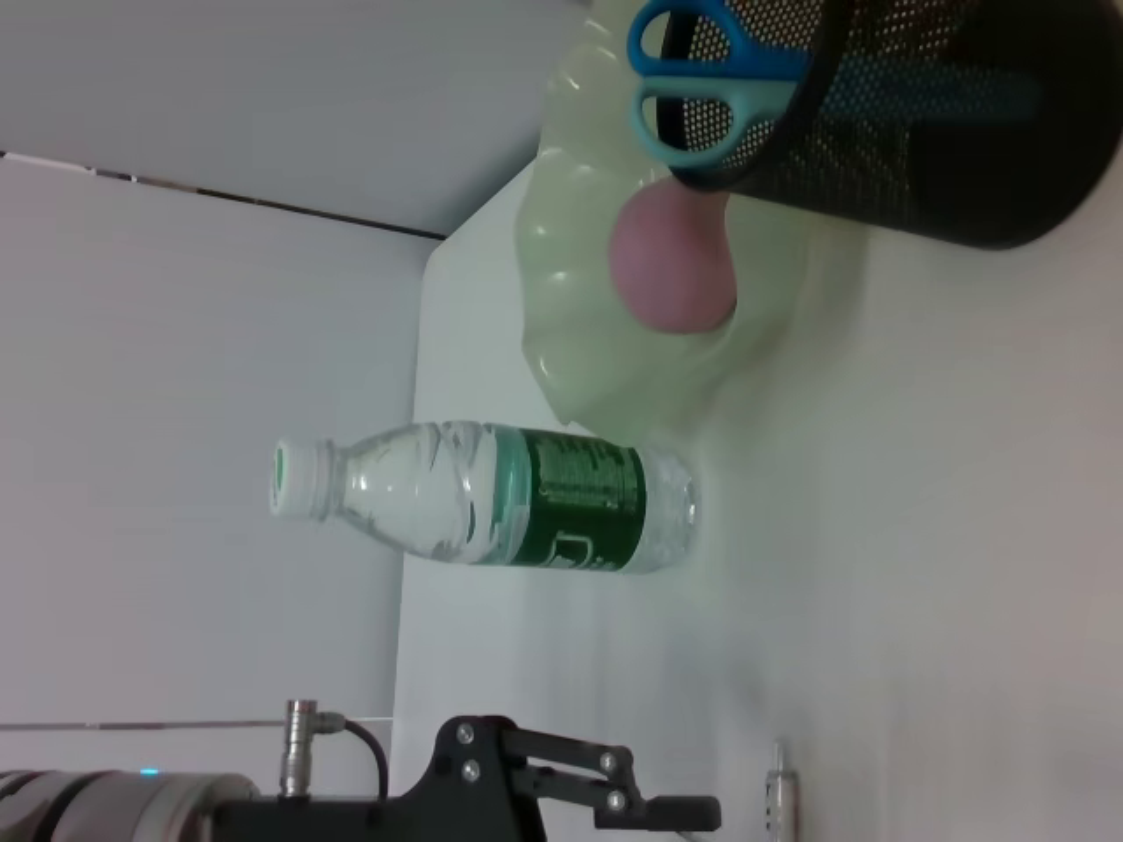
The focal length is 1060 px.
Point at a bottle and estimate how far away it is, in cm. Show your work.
Pixel: (462, 492)
Opposite edges: (274, 475), (695, 513)
Span in the image = sqrt((695 - 274)^2 + (513 - 475)^2) = 423 px
Real span: about 17.8 cm
Distance from the camera = focal length * real span / span in the image = 1060 * 17.8 / 423 = 44.6 cm
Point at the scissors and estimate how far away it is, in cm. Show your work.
Pixel: (758, 78)
Opposite edges: (629, 41), (756, 121)
Span in the image = sqrt((756 - 629)^2 + (121 - 41)^2) = 150 px
Real span: about 4.4 cm
Distance from the camera = focal length * real span / span in the image = 1060 * 4.4 / 150 = 31.1 cm
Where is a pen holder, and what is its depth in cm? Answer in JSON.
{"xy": [960, 121], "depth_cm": 28.4}
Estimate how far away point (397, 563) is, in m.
0.875
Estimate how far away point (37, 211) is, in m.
0.774
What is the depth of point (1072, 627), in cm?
29.0
